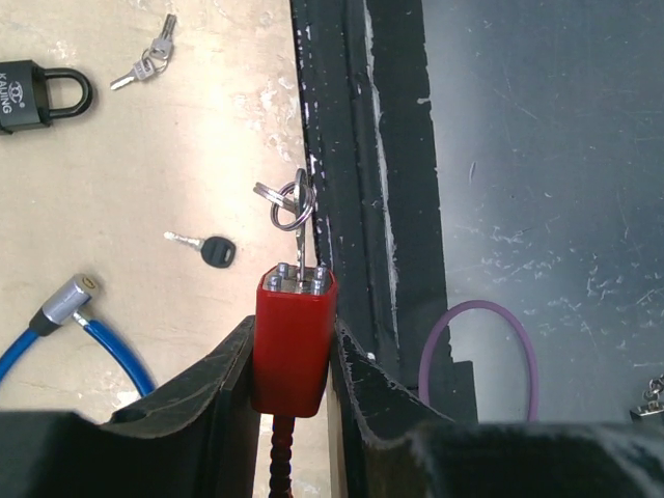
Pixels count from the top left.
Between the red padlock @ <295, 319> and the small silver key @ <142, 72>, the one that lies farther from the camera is the small silver key.
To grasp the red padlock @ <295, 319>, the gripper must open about 1.8 cm.
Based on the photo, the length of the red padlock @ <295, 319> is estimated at 3.3 cm.
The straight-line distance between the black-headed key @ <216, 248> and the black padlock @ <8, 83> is 21.0 cm.
